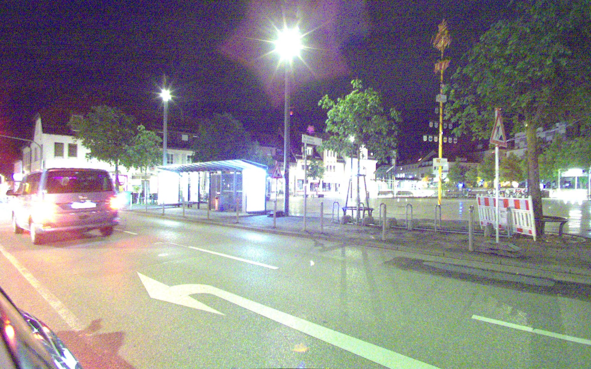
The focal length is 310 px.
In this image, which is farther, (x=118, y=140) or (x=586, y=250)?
(x=118, y=140)

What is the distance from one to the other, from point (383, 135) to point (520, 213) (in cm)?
488

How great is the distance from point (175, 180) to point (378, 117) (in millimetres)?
14418

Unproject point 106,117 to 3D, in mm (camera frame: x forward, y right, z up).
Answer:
(26146, -15685, 5466)

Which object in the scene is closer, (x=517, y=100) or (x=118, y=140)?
(x=517, y=100)

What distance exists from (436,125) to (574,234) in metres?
15.9

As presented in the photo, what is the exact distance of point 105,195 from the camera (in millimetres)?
7968

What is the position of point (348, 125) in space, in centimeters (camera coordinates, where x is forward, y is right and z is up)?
(1197, 226, 220)

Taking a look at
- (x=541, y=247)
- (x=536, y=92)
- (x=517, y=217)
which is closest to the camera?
(x=541, y=247)

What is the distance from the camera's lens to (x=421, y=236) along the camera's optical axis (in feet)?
28.2

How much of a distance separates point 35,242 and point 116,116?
23.2 metres

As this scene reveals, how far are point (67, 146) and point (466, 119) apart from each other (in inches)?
1510

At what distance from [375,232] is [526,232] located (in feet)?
12.3

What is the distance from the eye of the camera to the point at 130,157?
24025 mm

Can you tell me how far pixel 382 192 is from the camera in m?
39.0

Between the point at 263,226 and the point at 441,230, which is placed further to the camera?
the point at 263,226

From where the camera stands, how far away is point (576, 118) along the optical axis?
8057 millimetres

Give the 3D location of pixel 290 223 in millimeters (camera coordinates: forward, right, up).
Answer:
(11650, -20, -1469)

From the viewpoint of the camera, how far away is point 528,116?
8484 millimetres

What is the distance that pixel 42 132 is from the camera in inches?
1394

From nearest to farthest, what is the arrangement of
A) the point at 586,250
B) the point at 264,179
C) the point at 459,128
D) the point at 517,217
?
the point at 586,250, the point at 517,217, the point at 459,128, the point at 264,179

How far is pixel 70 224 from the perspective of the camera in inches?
290

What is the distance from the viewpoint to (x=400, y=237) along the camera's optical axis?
27.3 ft
